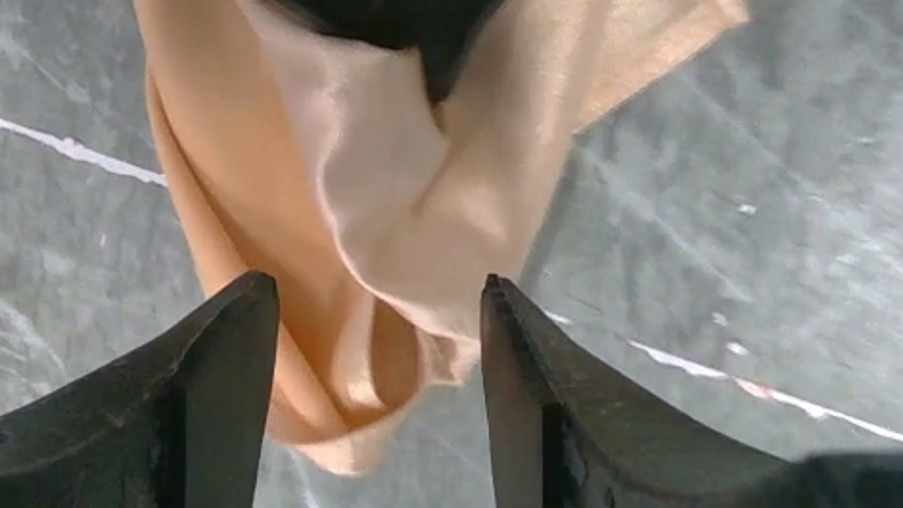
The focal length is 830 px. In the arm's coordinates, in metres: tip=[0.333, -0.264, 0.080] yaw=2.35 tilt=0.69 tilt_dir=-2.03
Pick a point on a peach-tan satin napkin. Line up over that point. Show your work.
Peach-tan satin napkin: at (359, 192)
Going straight down, the gripper lands at: (432, 224)
Offset right in the picture ≈ -0.013 m
Offset up in the picture ≈ 0.009 m
Picture right, in the arm's axes = (cos(yaw), sin(yaw)) = (cos(2.35), sin(2.35)) = (-0.703, 0.711)
Picture up, in the arm's axes = (-sin(yaw), cos(yaw)) = (-0.711, -0.703)
Move = offset right × picture right + offset up × picture up = -0.013 × (-0.703, 0.711) + 0.009 × (-0.711, -0.703) = (0.003, -0.016) m
Goal = tip + move = (0.333, -0.264) + (0.003, -0.016) = (0.336, -0.280) m
Length of the move = √(0.003² + (-0.016)²) = 0.016 m
Lined up before the move (within 0.02 m)? 0.016 < 0.02, so yes
